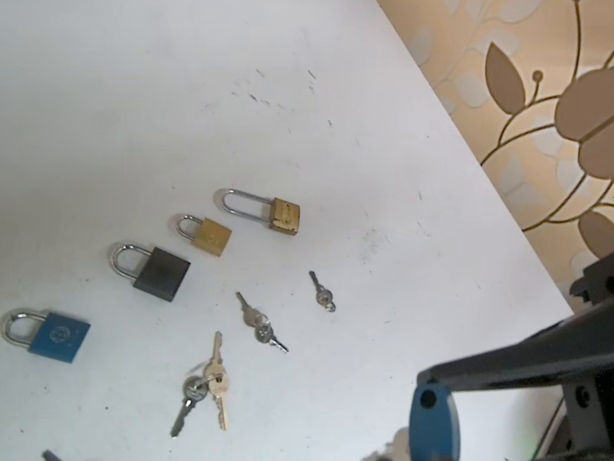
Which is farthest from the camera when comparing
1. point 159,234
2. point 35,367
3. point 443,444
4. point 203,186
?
point 203,186

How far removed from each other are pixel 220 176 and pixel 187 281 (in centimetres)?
10.3

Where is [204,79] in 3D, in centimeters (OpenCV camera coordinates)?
(-9.5, -14.3, 48.5)

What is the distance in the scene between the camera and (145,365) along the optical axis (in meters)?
0.350

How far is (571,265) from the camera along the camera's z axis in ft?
2.159

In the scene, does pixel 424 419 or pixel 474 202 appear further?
pixel 474 202

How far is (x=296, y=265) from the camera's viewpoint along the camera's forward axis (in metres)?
0.436

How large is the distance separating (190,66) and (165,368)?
0.916ft

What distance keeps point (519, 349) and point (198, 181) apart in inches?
14.08

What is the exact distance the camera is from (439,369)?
118 millimetres

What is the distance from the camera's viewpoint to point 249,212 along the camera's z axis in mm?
437

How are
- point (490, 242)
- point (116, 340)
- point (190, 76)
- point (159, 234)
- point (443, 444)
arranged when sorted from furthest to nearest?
1. point (490, 242)
2. point (190, 76)
3. point (159, 234)
4. point (116, 340)
5. point (443, 444)

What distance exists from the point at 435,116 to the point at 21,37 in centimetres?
47.9

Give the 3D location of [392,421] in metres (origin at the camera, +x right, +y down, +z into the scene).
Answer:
(0.082, 0.168, 0.406)

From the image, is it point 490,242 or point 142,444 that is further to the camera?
point 490,242

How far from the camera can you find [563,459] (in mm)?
109

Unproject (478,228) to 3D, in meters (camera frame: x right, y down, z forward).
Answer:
(0.243, -0.003, 0.586)

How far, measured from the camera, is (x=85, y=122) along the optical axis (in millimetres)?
412

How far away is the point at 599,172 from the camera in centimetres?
58.3

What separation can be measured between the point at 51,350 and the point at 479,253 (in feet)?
1.503

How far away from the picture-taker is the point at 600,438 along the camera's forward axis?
11.6 cm

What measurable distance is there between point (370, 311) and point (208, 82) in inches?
10.73

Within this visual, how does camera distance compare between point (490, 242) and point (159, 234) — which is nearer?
point (159, 234)
